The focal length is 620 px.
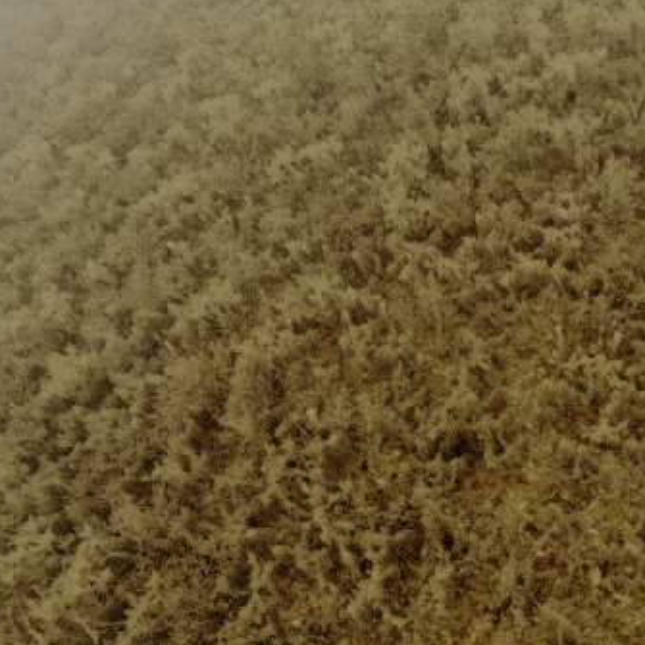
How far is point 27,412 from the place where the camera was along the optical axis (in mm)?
7170

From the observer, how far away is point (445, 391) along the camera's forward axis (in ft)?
17.0

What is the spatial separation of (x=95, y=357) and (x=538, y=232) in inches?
187

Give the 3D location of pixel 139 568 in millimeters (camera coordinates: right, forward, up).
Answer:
(-1505, 5906, -1995)

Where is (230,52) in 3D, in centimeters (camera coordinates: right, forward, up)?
(-155, 984, 453)

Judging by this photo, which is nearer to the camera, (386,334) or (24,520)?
(386,334)

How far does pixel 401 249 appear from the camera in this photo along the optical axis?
6.40 metres

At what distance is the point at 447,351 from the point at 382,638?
89.3 inches

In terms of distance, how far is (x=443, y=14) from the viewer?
7832 millimetres

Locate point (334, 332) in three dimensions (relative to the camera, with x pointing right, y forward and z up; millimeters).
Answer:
(140, 6341, -46)

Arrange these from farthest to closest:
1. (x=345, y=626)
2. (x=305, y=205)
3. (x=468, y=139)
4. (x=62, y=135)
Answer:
1. (x=62, y=135)
2. (x=305, y=205)
3. (x=468, y=139)
4. (x=345, y=626)

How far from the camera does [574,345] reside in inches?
205

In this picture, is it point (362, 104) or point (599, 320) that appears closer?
point (599, 320)

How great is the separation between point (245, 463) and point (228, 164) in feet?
13.7

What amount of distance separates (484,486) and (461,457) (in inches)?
10.5

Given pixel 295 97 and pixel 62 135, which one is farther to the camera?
pixel 62 135

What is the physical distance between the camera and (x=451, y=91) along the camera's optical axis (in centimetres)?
697

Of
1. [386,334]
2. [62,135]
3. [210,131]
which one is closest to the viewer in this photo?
[386,334]

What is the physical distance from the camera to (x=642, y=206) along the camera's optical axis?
5194mm

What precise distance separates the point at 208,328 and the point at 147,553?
212cm

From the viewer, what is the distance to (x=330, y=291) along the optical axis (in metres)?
6.16

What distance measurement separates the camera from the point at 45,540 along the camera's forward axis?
5.80 meters

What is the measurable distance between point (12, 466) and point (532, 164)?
5.93 meters
